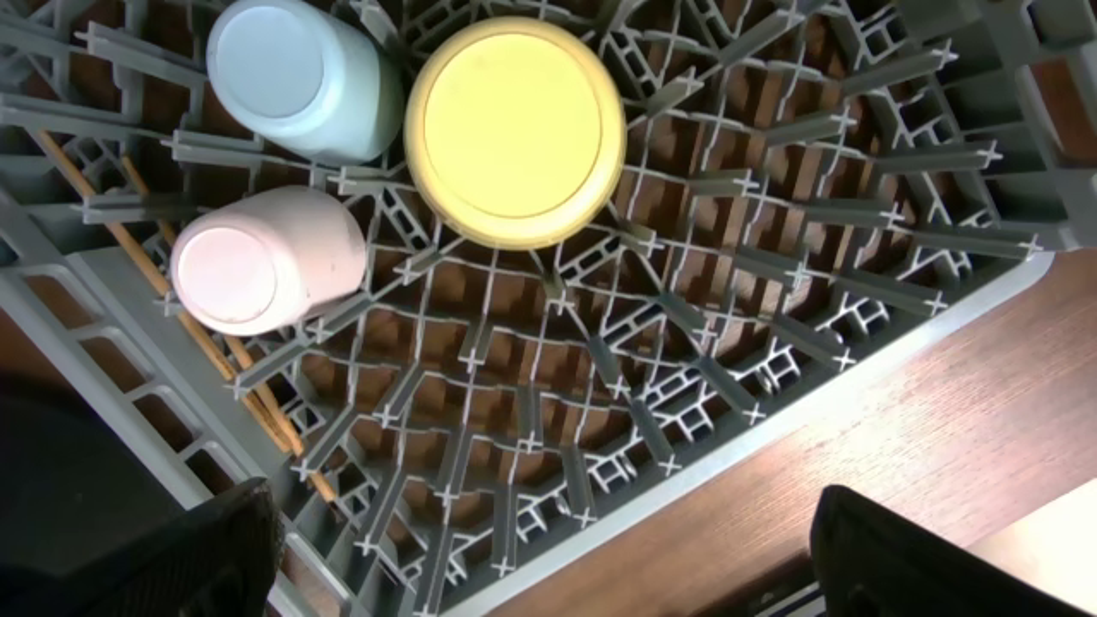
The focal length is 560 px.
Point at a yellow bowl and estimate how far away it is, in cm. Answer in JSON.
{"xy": [516, 113], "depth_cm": 25.3}
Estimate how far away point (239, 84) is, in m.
0.23
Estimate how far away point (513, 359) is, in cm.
37.2
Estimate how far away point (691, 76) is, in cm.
29.3
